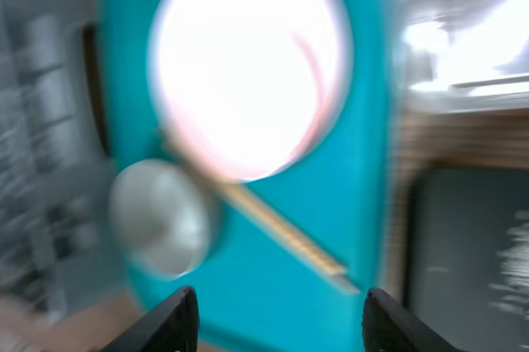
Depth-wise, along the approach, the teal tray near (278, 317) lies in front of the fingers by 184 millimeters.
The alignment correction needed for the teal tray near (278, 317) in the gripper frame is 2 millimeters left and 199 millimeters down.
